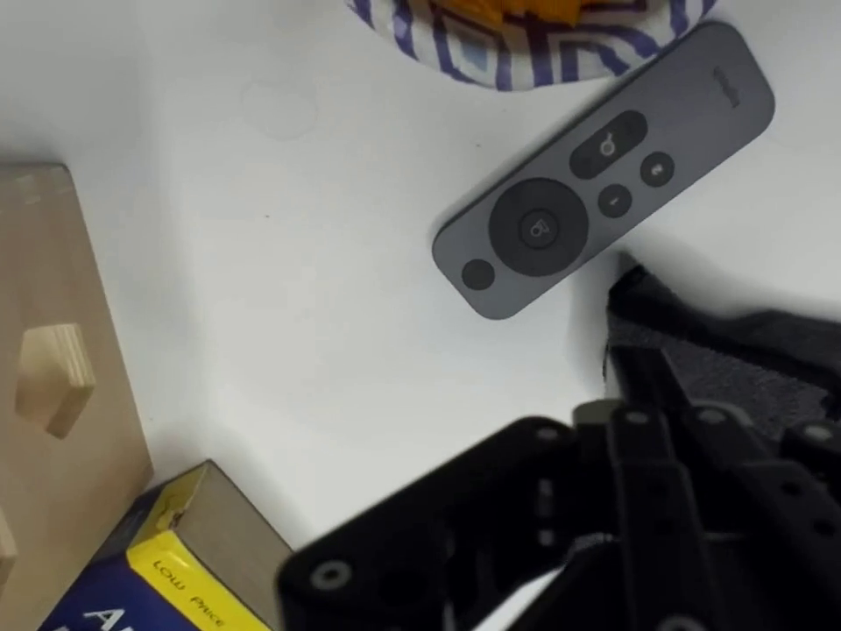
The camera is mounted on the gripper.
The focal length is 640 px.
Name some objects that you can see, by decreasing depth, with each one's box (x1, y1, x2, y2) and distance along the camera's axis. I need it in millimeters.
- blue and yellow book: [39, 461, 291, 631]; 256 mm
- gray remote control: [433, 23, 774, 319]; 239 mm
- blue and white bowl: [345, 0, 714, 90]; 200 mm

